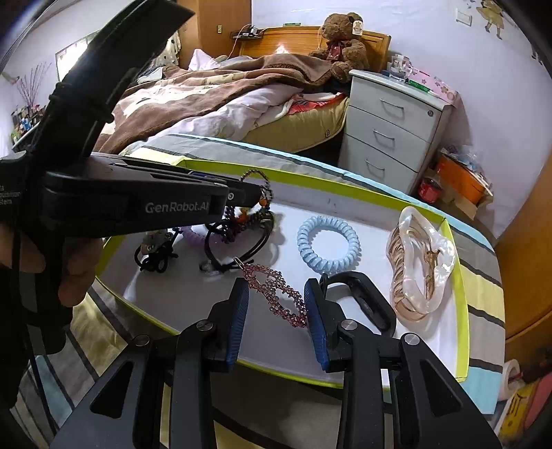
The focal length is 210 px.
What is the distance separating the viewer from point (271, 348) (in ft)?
0.394

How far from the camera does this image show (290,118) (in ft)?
2.281

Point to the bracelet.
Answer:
(257, 204)

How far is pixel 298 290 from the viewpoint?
146 mm

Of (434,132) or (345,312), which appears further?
(434,132)

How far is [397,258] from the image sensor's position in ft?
0.469

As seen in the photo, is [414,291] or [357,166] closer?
[414,291]

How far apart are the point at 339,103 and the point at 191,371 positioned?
997mm

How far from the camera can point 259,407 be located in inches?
3.80

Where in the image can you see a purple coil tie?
(191, 235)

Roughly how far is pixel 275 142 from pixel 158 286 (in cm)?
67.8

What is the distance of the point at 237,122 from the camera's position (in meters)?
0.540

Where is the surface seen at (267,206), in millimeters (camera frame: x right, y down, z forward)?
(-5, -21, 172)

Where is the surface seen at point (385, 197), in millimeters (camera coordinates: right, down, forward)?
(99, -30, 169)

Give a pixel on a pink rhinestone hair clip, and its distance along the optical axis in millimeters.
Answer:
(274, 295), 134 millimeters

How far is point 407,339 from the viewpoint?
0.200 feet

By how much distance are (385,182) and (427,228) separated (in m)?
0.804

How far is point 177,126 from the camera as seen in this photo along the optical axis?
1.521 ft

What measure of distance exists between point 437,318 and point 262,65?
1.267 meters

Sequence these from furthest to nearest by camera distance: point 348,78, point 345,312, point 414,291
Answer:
point 348,78 > point 345,312 > point 414,291
